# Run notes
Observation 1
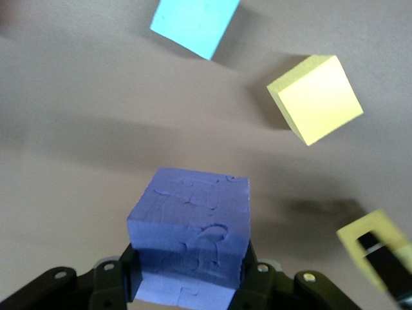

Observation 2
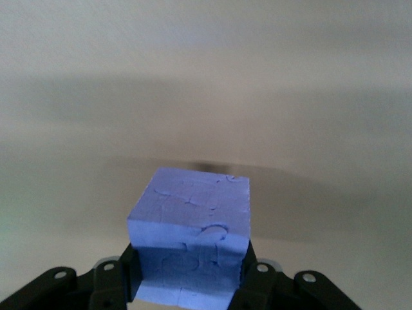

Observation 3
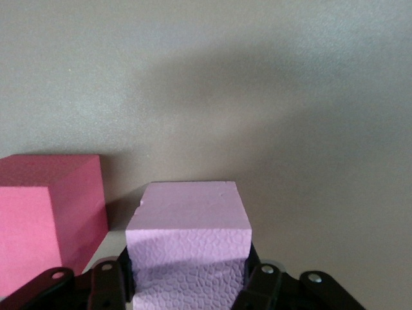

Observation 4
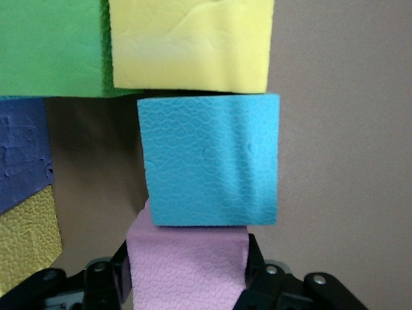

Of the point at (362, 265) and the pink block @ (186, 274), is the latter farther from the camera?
Nope.

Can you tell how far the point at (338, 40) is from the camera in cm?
14.5 cm.

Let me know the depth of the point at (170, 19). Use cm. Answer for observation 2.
15.9 cm.

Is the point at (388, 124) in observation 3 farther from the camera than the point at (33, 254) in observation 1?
Nope.

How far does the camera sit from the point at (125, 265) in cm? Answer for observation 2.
12.0 cm.

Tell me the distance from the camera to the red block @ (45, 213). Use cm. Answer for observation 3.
11.6 cm.

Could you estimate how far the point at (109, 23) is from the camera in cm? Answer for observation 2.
16.3 cm.

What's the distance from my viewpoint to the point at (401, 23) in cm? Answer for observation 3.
15.7 cm.

